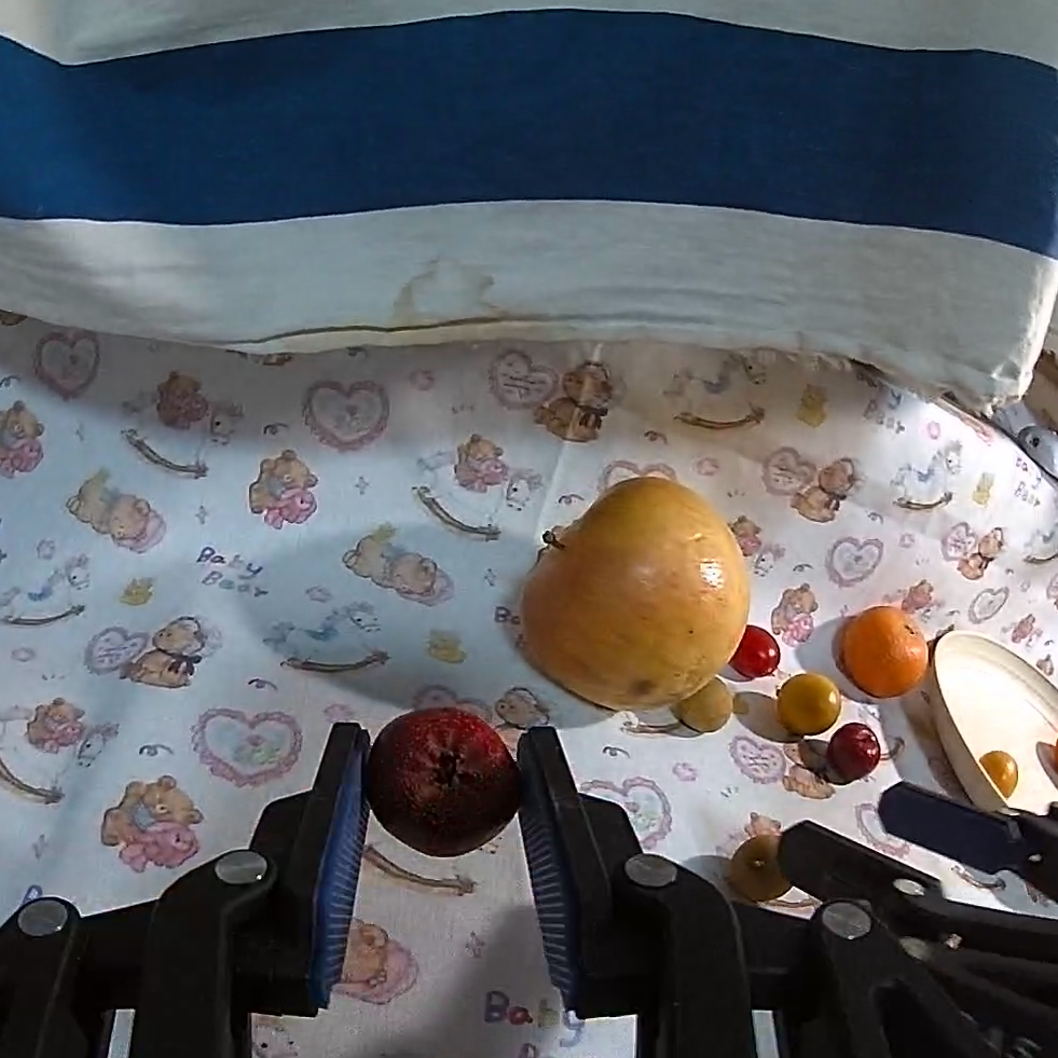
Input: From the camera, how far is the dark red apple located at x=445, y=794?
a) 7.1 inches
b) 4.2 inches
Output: b
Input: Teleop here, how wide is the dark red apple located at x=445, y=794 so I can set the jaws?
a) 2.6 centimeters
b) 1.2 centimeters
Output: a
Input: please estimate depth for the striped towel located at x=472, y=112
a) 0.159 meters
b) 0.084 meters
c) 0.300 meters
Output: a
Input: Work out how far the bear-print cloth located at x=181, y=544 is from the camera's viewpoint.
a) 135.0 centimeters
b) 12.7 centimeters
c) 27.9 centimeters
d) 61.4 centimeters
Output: c
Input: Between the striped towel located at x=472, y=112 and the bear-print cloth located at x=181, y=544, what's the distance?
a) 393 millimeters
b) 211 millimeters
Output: b
